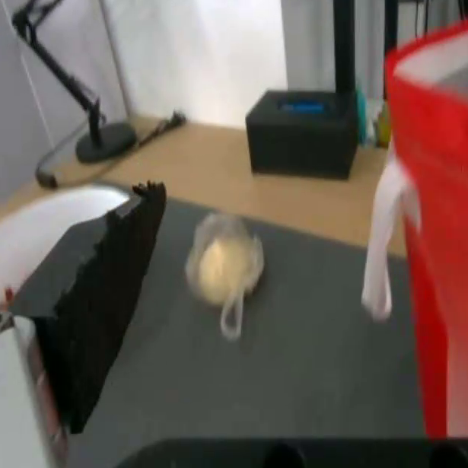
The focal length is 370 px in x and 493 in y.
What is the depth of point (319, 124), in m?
0.68
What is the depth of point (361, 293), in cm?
50.6
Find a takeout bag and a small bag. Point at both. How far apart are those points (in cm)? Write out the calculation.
Takeout bag: pixel (447, 227), depth ≈ 17.5 cm
Small bag: pixel (224, 265), depth ≈ 50.2 cm
Offset across the image ≈ 17.3 cm
Depth offset = 50.2 - 17.5 = 32.7 cm
Straight-line distance = sqrt(offset across the image^2 + depth offset^2) = sqrt(17.3^2 + 32.7^2) = 37.0 cm
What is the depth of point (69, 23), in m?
1.02
